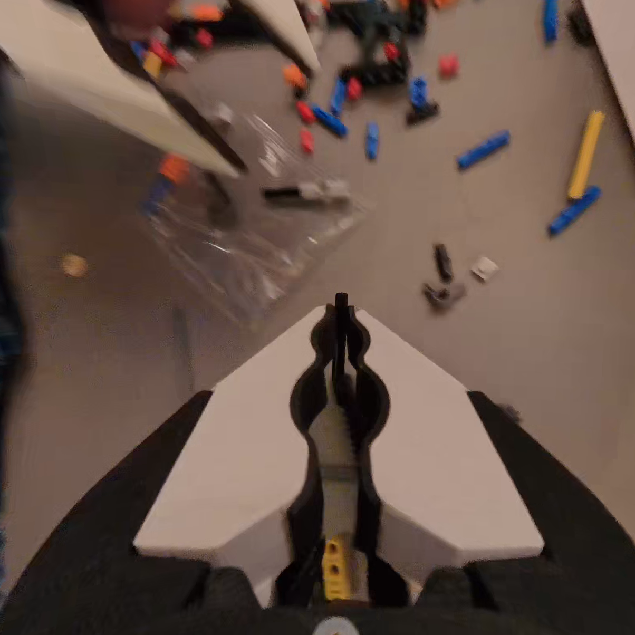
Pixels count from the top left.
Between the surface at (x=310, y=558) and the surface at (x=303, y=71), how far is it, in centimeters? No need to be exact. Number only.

18

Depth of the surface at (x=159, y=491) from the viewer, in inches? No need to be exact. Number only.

3

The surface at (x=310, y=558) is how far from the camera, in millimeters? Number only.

174

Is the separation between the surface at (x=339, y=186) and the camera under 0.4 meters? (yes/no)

Yes

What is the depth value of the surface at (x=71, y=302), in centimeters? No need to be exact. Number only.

27

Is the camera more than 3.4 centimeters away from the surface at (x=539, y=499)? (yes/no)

Yes

